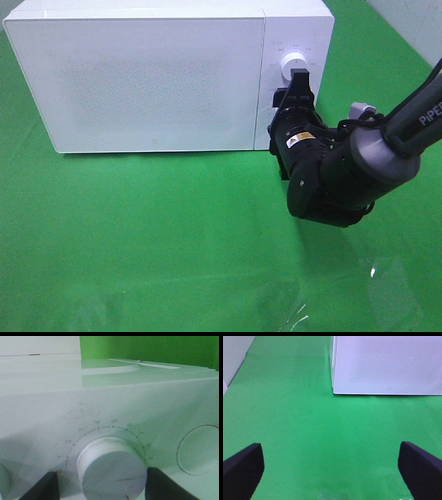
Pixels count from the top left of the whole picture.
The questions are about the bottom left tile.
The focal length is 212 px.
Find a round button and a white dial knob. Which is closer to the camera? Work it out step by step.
Round button: at (201, 448), depth ≈ 13.2 cm
White dial knob: at (111, 472), depth ≈ 11.0 cm
Compare the depths: 11.0 < 13.2
Closer to the camera: white dial knob
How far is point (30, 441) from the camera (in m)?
0.11
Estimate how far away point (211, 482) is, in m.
0.14
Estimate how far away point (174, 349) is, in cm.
22.6
